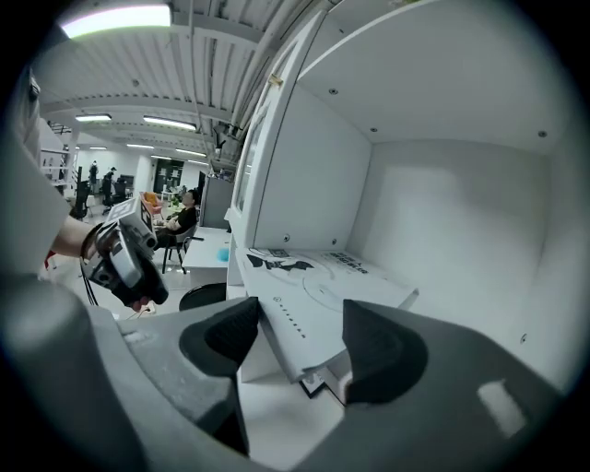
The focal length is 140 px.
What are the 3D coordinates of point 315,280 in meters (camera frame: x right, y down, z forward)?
(0.018, 0.049, 0.139)

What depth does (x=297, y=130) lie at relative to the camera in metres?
0.20

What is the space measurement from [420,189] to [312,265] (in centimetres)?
25.2

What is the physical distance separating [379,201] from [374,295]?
0.750 feet

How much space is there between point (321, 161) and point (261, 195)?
0.422 feet

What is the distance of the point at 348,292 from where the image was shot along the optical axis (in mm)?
131

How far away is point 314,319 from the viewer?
0.319 ft

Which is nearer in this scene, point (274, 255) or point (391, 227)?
point (274, 255)

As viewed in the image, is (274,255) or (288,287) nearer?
(288,287)

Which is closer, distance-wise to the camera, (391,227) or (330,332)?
(330,332)

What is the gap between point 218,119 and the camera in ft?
6.87

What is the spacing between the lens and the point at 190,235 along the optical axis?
1822mm

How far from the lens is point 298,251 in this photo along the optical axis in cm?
25.9

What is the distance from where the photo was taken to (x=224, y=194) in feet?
7.02

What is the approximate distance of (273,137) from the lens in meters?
0.19

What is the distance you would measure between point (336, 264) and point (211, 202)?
2.44m

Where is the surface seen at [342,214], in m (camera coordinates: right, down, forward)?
(0.100, -0.044, 0.307)
